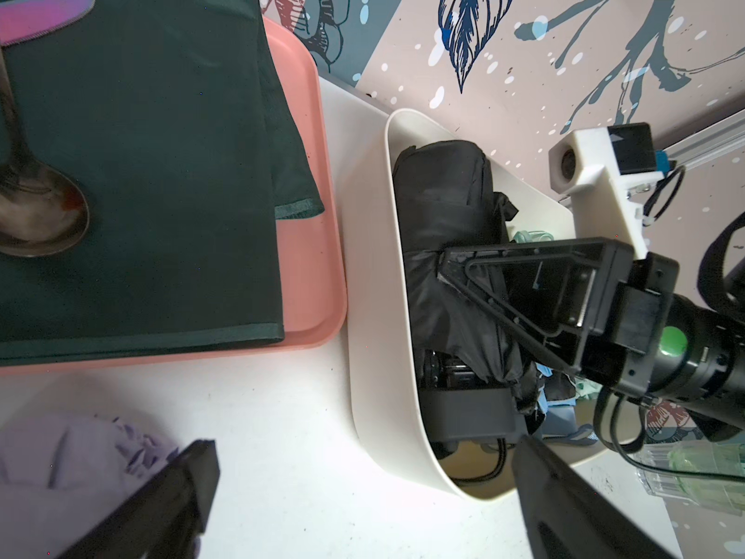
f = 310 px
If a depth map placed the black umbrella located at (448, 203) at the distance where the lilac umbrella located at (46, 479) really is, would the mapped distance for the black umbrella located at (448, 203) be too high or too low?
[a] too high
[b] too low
b
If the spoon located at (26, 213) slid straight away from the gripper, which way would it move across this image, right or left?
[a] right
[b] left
b
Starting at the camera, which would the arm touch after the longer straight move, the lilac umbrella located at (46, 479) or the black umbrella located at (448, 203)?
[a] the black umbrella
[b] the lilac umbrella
a
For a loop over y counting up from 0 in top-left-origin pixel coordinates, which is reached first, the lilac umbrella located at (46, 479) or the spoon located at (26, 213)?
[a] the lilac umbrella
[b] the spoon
b
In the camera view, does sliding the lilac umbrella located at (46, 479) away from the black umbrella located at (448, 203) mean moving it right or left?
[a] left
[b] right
a
